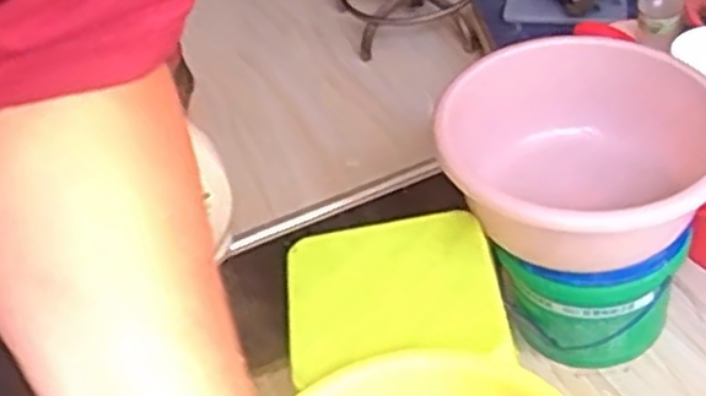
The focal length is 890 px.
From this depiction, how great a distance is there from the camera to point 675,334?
1.257 m

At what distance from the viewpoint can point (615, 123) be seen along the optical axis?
118.1cm

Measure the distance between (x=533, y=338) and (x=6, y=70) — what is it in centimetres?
105.8

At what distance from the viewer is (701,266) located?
131.7 cm

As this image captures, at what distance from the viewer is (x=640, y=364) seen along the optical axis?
123.0cm

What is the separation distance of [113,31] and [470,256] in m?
0.817

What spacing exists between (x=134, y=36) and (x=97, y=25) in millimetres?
11

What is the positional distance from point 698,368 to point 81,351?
1.121 meters

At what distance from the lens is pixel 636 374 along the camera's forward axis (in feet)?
3.990

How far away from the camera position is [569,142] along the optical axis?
1.204 metres

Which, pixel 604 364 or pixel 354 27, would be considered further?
pixel 354 27

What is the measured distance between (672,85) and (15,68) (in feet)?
3.326

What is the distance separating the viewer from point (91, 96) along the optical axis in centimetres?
27.8

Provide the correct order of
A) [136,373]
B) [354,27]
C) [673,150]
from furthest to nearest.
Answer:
[354,27]
[673,150]
[136,373]

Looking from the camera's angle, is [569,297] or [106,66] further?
[569,297]

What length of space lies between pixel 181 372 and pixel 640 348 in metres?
1.043

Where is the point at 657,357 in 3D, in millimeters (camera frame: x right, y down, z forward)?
(439, 232, 1234)

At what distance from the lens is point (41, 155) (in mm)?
271

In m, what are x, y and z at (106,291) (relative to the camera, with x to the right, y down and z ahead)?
(-0.068, 0.026, 0.266)

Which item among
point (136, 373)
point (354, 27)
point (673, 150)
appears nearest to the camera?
point (136, 373)

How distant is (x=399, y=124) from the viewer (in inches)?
69.68

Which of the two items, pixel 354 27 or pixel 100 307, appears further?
pixel 354 27

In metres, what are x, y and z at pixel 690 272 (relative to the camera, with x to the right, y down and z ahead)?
(0.526, 0.117, 1.324)
